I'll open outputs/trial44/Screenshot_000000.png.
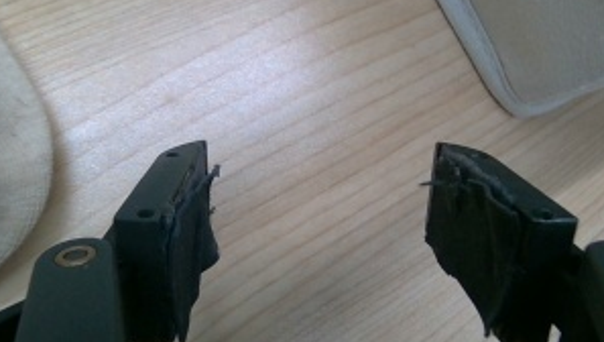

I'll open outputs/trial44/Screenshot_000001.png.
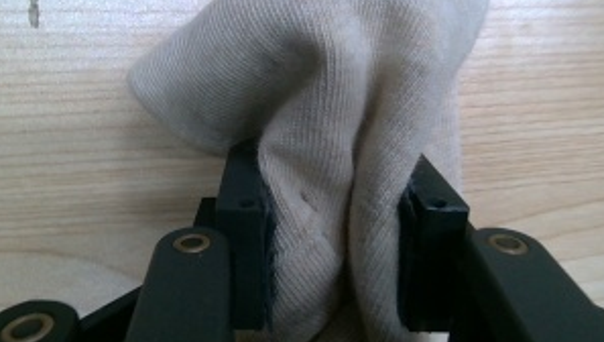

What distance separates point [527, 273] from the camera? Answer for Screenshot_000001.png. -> About 6.7 centimetres
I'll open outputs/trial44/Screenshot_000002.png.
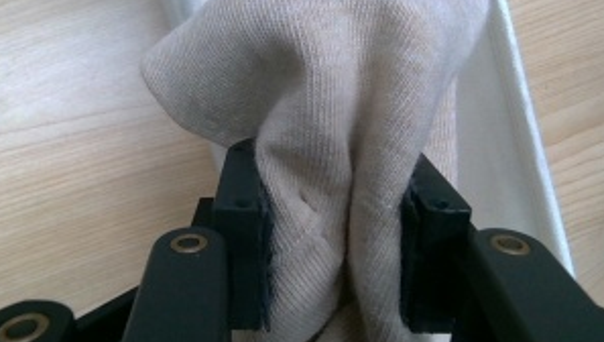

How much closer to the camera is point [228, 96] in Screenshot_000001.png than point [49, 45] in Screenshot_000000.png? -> 3.3 centimetres
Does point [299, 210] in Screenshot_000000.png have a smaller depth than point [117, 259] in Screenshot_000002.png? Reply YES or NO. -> YES
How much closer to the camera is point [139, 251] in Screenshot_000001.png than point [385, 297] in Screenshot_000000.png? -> 2.4 centimetres
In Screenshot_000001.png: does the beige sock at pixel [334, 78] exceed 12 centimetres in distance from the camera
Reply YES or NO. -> NO
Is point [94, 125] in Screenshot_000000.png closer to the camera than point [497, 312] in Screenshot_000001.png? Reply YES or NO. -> NO
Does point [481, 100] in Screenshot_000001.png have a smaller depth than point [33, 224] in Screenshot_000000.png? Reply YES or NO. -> NO
